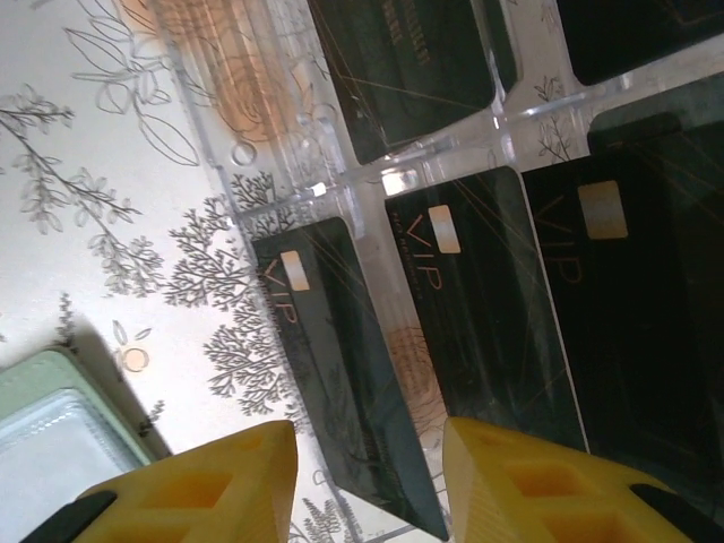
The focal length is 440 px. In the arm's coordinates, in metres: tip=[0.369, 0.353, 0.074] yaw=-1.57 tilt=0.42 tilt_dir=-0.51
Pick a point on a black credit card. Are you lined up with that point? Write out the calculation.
Black credit card: at (310, 272)
Spot straight below the gripper: (331, 365)
Error right in the image: about -0.010 m
Error up in the image: about 0.034 m
Image right, in the arm's axes = (cos(yaw), sin(yaw)) = (cos(-1.57), sin(-1.57)) = (0.001, -1.000)
Image up, in the arm's axes = (-sin(yaw), cos(yaw)) = (1.000, 0.001)
Move = error right * image right + error up * image up = -0.010 * (0.001, -1.000) + 0.034 * (1.000, 0.001) = (0.034, 0.010) m
Target = tip + move = (0.369, 0.353) + (0.034, 0.010) = (0.403, 0.363) m
Length of the move = sqrt(0.034^2 + 0.010^2) = 0.035 m
Lined up (within 0.02 m)? 0.035 >= 0.02, so no
